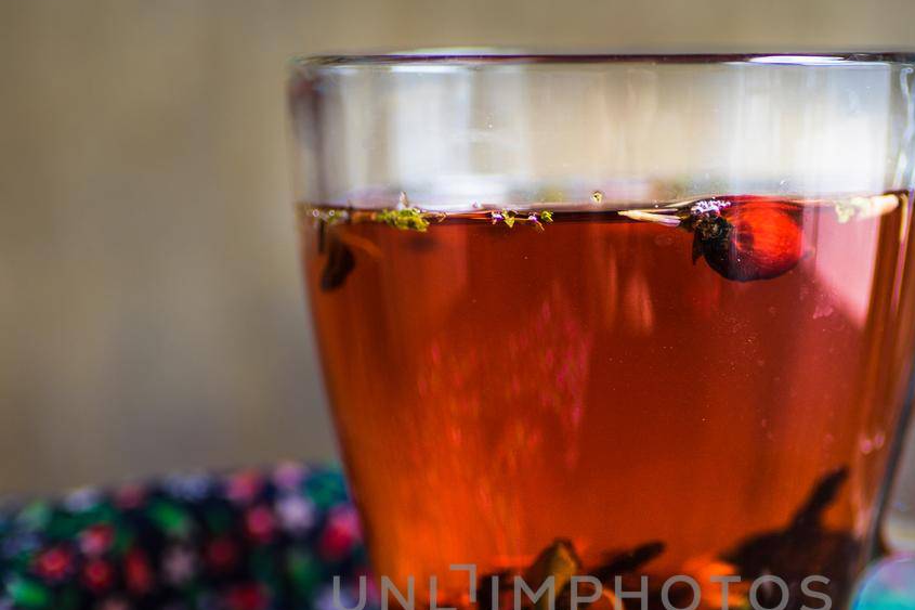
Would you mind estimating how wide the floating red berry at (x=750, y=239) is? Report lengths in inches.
Around 0.4 in across.
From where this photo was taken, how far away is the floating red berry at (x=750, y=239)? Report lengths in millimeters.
Looks like 401 mm.
